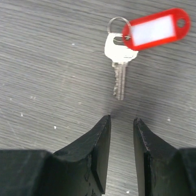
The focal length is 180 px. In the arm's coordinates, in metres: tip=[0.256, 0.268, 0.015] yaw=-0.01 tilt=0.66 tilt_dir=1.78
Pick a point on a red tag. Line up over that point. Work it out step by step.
Red tag: pixel (155, 28)
Spot straight below the gripper: (121, 120)
Offset right in the picture ≈ 0.025 m
Offset up in the picture ≈ 0.073 m
Picture right, in the arm's axes = (cos(yaw), sin(yaw)) = (cos(-0.01), sin(-0.01)) = (1.000, -0.010)
Picture up, in the arm's axes = (-sin(yaw), cos(yaw)) = (0.010, 1.000)
Move = offset right · picture right + offset up · picture up = 0.025 · (1.000, -0.010) + 0.073 · (0.010, 1.000) = (0.026, 0.073) m
Target = tip + move = (0.256, 0.268) + (0.026, 0.073) = (0.282, 0.341) m
Distance to move = √(0.026² + 0.073²) = 0.077 m
Lined up before the move (within 0.02 m)? 0.077 ≥ 0.02, so no
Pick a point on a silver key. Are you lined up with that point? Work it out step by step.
Silver key: pixel (119, 61)
Spot straight below the gripper: (121, 120)
Offset right in the picture ≈ -0.001 m
Offset up in the picture ≈ 0.050 m
Picture right, in the arm's axes = (cos(yaw), sin(yaw)) = (cos(-0.01), sin(-0.01)) = (1.000, -0.010)
Picture up, in the arm's axes = (-sin(yaw), cos(yaw)) = (0.010, 1.000)
Move = offset right · picture right + offset up · picture up = -0.001 · (1.000, -0.010) + 0.050 · (0.010, 1.000) = (-0.001, 0.050) m
Target = tip + move = (0.256, 0.268) + (-0.001, 0.050) = (0.255, 0.318) m
Distance to move = √((-0.001)² + 0.050²) = 0.050 m
Lined up (within 0.02 m)? 0.050 ≥ 0.02, so no
